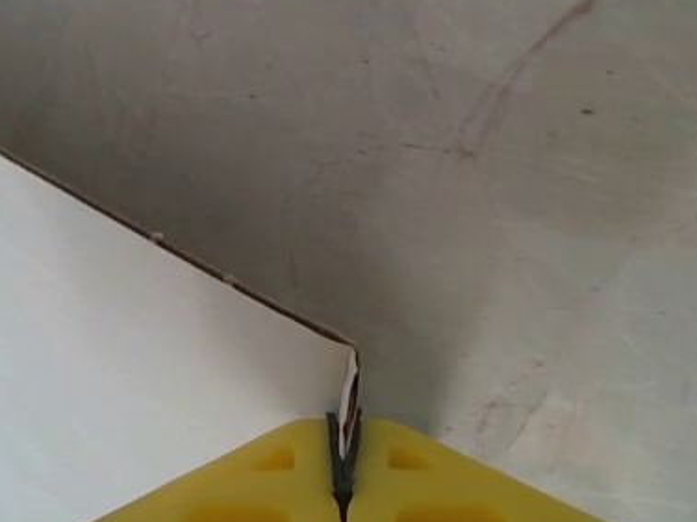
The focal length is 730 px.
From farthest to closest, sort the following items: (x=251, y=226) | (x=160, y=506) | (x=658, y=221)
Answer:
(x=251, y=226), (x=658, y=221), (x=160, y=506)

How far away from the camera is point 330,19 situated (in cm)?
10.7

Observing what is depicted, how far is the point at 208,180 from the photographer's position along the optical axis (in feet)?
0.456

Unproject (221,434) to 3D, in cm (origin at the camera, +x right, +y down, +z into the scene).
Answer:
(-2.7, 3.6, 15.6)

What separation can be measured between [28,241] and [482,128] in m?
0.106

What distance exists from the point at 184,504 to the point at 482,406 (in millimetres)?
74

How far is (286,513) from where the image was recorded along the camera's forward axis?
7.0 centimetres

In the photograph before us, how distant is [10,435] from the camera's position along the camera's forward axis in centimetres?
23.3

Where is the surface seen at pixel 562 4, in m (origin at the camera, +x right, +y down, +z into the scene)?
(0.027, -0.032, 0.089)

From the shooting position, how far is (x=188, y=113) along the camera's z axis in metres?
0.133

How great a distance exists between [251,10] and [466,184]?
4.4 cm

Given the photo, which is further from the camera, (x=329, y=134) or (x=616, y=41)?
(x=329, y=134)

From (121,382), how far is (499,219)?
0.102 meters

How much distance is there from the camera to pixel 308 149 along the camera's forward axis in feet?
0.402

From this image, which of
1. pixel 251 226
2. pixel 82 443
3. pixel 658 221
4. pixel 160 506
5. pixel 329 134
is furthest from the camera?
pixel 82 443

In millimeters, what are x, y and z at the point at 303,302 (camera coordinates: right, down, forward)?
(-9, 8, 144)

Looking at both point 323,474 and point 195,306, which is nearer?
point 323,474

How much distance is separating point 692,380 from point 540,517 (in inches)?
2.09

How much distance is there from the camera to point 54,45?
14.2 centimetres

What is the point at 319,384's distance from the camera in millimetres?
126

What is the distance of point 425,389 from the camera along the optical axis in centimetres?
13.9

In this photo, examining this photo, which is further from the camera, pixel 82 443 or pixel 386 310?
pixel 82 443

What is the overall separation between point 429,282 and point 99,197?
8.0 cm
